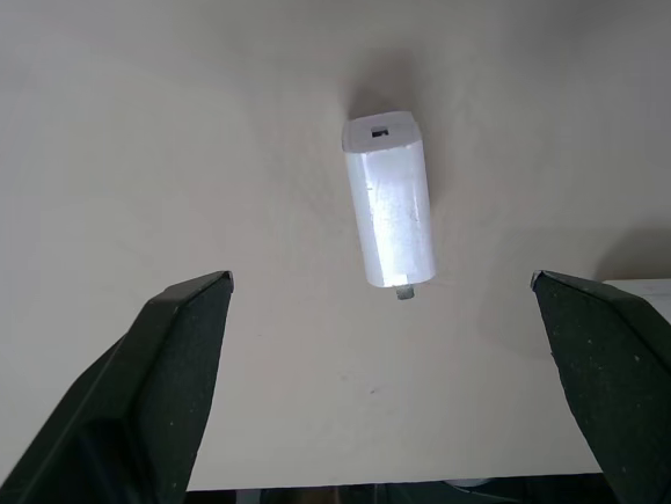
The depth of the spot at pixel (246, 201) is 16.7 centimetres.
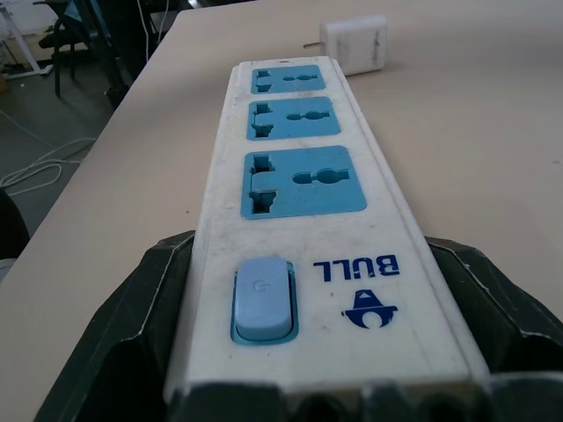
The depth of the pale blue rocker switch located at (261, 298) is 6.6 centimetres.
